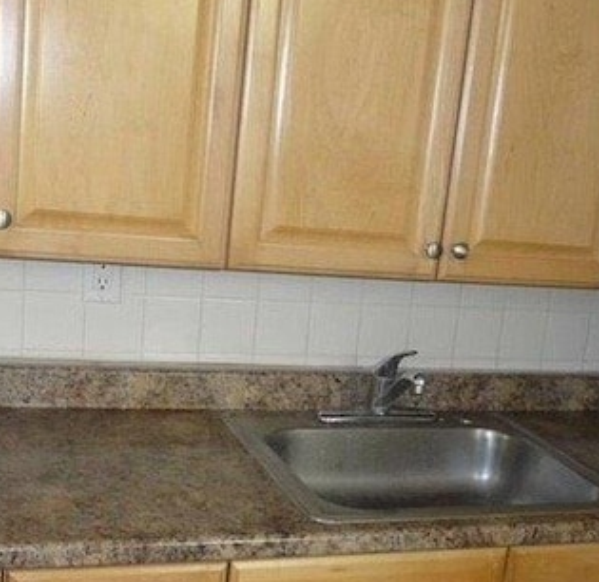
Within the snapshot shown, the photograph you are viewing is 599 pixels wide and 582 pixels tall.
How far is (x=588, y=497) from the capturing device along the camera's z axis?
180 centimetres

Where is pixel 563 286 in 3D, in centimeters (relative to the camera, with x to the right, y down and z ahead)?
(49, -1, 190)

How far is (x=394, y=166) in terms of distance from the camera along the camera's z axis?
1774 millimetres

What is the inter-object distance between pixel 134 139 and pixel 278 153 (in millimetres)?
226

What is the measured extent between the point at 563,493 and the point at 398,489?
0.34m

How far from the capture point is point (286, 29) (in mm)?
1687

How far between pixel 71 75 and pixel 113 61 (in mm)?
65

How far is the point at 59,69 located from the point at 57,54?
0.02 meters

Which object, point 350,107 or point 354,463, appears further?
point 354,463

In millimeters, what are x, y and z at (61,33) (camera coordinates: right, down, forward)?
(-343, -372, 1614)

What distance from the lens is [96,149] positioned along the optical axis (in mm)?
1657

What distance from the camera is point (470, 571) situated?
5.17 feet

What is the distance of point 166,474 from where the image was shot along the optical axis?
166 cm

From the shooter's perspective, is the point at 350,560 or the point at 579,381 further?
the point at 579,381

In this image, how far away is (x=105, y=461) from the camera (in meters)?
1.70

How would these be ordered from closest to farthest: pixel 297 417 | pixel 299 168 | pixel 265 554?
pixel 265 554, pixel 299 168, pixel 297 417

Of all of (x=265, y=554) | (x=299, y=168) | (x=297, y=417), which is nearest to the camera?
(x=265, y=554)

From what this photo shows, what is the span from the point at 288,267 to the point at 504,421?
2.14 ft

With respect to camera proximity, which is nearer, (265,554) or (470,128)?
(265,554)

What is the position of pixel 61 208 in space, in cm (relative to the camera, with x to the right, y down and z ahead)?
(-36, -12, 166)

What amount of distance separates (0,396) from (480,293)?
977 millimetres

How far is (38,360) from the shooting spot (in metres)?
1.98

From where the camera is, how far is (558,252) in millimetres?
1875
